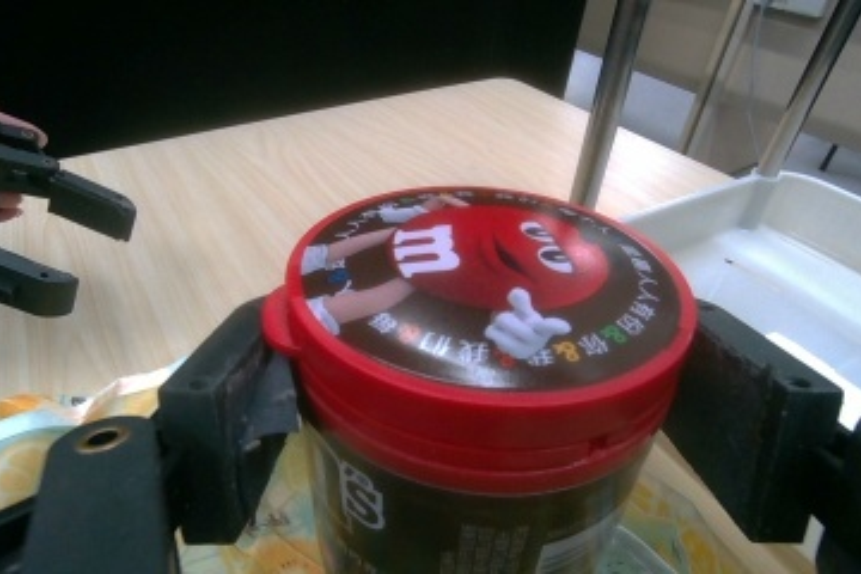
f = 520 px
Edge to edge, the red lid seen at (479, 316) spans 58 millimetres.
